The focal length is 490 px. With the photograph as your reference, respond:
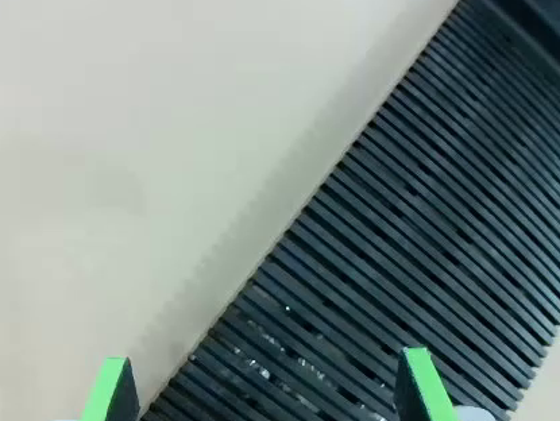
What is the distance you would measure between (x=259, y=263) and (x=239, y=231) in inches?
0.82

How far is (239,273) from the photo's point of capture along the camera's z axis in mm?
262

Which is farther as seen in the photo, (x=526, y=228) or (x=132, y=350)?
(x=526, y=228)

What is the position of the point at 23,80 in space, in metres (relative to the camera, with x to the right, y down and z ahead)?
(-0.151, -0.079, 0.255)

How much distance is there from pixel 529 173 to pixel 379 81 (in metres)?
0.112

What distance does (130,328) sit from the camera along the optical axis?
24.5 cm

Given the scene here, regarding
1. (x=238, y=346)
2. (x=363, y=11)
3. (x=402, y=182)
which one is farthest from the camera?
(x=363, y=11)

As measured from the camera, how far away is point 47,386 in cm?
23.1

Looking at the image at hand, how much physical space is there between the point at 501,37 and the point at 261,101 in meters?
0.173

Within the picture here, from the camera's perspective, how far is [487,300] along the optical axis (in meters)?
0.260

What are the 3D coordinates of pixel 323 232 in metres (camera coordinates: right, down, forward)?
(0.022, 0.011, 0.249)

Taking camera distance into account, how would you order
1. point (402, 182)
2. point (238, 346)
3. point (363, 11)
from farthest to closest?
point (363, 11)
point (402, 182)
point (238, 346)

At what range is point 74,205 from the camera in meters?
0.250

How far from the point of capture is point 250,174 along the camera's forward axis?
0.271 metres

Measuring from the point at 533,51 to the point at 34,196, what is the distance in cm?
33.7

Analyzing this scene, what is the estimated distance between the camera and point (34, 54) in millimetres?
259

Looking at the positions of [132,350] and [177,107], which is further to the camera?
[177,107]

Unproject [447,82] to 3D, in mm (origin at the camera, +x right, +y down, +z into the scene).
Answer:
(102, -78, 279)

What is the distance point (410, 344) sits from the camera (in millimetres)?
246

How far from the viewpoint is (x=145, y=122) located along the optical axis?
26.5cm

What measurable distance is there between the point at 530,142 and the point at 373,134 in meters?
0.113

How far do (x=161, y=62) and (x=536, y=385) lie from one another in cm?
31.2

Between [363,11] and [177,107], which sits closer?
[177,107]
